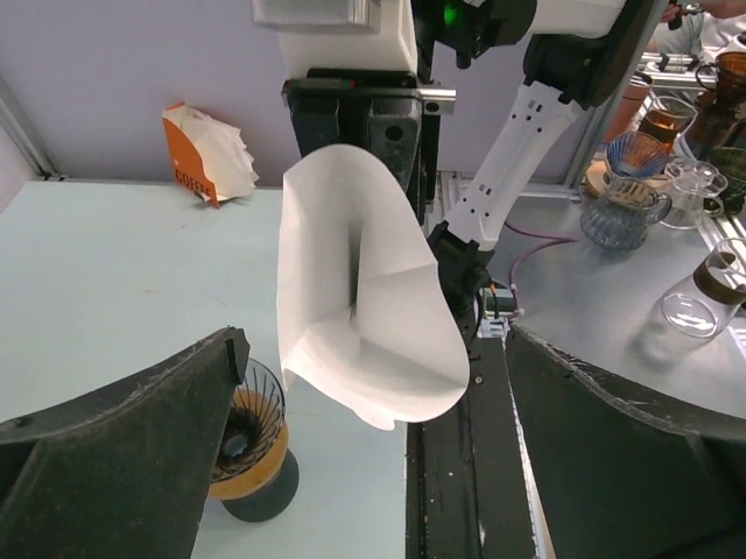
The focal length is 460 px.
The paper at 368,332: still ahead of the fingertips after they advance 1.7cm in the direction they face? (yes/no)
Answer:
yes
